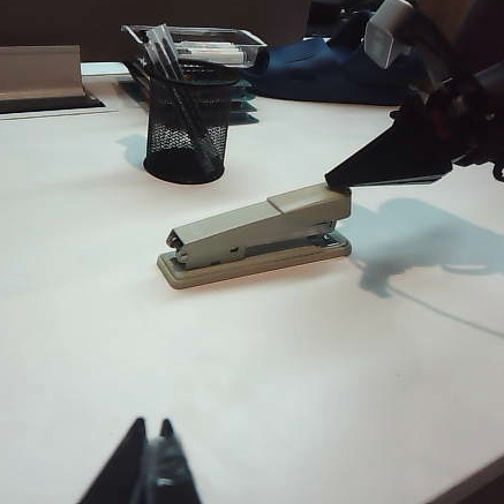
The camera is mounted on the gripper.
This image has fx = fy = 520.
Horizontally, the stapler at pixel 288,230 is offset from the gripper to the right.
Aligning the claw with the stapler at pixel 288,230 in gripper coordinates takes 7.1 cm right and 11.1 cm down.
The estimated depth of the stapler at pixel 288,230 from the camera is 39.1 cm.
